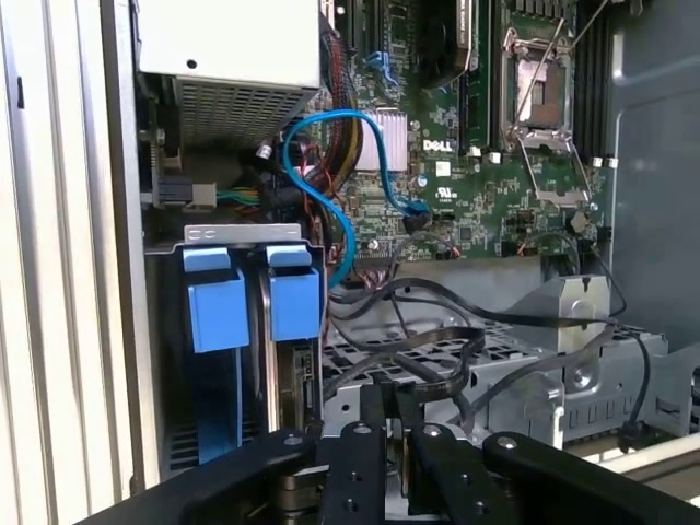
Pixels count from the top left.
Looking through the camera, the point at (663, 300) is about 38.4 cm away.
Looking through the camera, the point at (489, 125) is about 33.4 cm away.
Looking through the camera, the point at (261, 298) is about 17.9 cm away.
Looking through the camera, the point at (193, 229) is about 15.9 cm away.
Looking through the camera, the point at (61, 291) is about 28.0 cm away.
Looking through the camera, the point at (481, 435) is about 28.3 cm away.
